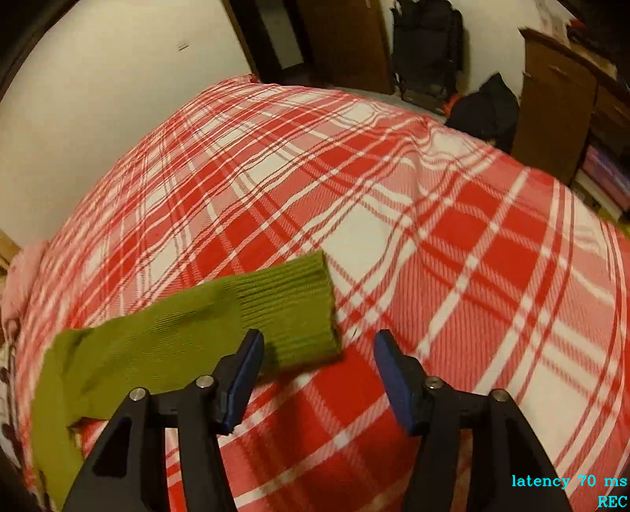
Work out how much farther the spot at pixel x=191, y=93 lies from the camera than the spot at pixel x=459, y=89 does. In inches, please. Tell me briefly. Around 9.5 inches deeper.
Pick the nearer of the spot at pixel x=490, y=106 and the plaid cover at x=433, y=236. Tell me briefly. The plaid cover at x=433, y=236 is closer.
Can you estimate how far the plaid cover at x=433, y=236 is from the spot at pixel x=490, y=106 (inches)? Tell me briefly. Close to 49.3 inches.
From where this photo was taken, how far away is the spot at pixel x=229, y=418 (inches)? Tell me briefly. The camera is 2.5 inches from the spot at pixel x=229, y=418.
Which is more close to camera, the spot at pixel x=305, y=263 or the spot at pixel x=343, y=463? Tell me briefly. The spot at pixel x=343, y=463 is closest.
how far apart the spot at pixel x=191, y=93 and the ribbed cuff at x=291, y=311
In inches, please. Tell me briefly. The distance is about 79.8 inches.
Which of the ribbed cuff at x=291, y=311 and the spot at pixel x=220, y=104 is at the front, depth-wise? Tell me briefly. Pretty sure it's the ribbed cuff at x=291, y=311.
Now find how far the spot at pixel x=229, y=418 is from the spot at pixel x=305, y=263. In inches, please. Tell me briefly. The distance is about 4.3 inches.
